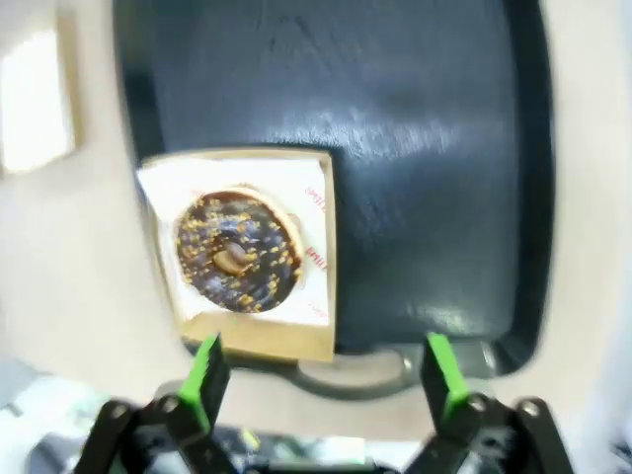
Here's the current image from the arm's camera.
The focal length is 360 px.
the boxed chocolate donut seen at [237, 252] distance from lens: 23.2 cm
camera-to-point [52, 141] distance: 28.1 cm
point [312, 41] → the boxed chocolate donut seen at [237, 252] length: 14.7 cm
